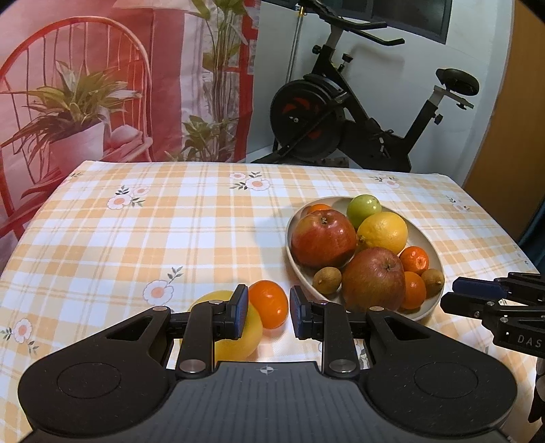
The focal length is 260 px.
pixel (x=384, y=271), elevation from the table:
5.7 cm.
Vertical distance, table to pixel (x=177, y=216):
0.0 cm.
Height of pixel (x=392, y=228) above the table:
5.3 cm.
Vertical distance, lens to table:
20.1 cm.
